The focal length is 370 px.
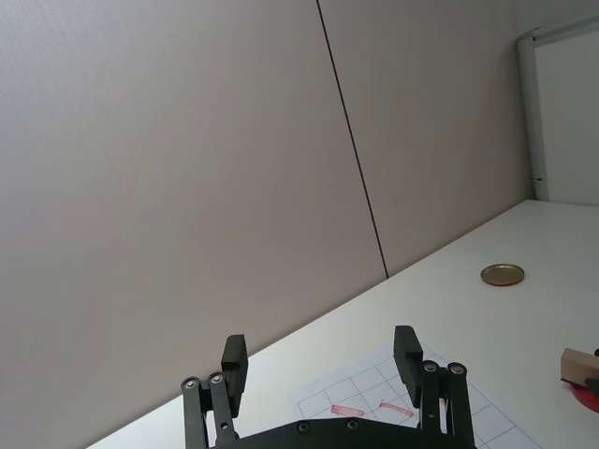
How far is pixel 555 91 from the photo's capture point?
28.07 inches

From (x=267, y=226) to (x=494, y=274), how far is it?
36.8 centimetres

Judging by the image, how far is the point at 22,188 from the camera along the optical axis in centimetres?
40.9

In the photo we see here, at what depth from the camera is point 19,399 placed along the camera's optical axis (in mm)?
427

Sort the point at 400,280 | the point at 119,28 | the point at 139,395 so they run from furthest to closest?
the point at 400,280 > the point at 139,395 > the point at 119,28

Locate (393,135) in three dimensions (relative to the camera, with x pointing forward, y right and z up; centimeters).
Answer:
(64.1, 16.1, 14.6)

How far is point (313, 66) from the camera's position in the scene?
0.56 meters

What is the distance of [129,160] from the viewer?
1.497ft

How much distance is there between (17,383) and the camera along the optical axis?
1.395ft

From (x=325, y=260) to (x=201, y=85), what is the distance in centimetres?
32.0

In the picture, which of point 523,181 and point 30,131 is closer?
point 30,131

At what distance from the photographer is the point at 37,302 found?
42.7cm

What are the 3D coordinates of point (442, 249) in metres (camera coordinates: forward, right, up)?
(0.715, 0.274, -0.059)

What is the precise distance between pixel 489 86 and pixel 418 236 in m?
0.34

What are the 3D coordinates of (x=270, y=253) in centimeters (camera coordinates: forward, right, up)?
(55.7, -4.5, -5.1)

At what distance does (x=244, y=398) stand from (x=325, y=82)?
0.46 m

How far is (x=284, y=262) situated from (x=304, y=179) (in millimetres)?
132

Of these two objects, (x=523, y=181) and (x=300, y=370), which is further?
(x=523, y=181)

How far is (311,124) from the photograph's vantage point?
56.6 cm

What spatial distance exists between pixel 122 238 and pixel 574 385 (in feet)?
1.71

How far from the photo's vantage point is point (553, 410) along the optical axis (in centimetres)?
34.7

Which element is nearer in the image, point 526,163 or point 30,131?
point 30,131

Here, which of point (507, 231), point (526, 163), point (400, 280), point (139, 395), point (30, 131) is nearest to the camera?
point (30, 131)
